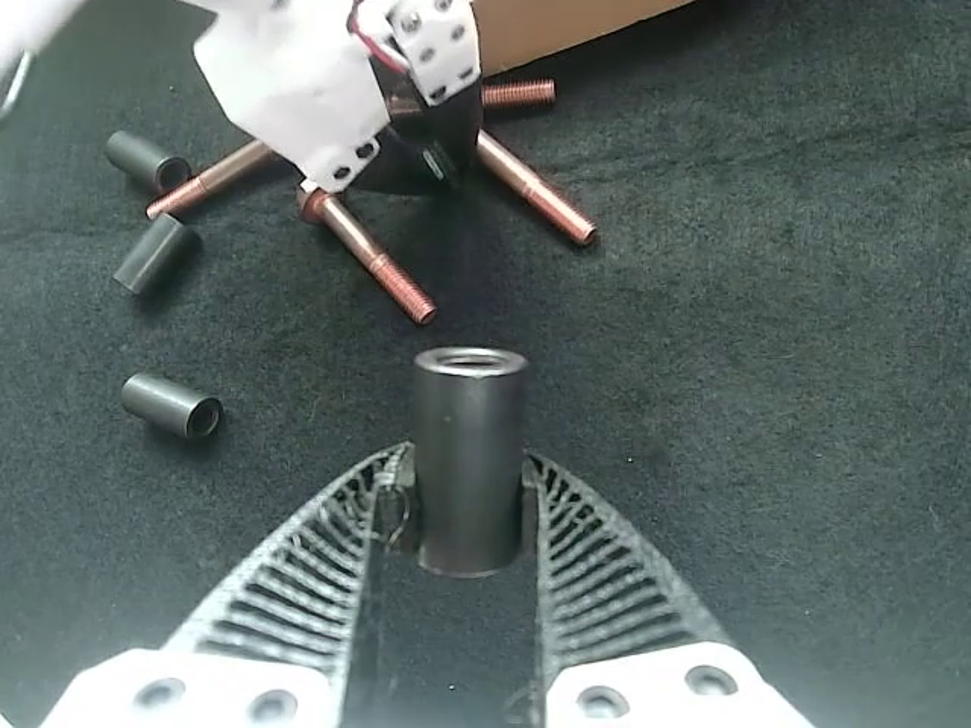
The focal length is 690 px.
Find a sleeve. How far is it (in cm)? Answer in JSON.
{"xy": [466, 410], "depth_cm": 11.3}
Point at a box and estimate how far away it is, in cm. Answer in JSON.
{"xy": [563, 23], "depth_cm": 25.9}
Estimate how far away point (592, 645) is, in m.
0.085
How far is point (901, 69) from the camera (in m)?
0.238
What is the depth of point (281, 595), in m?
0.091
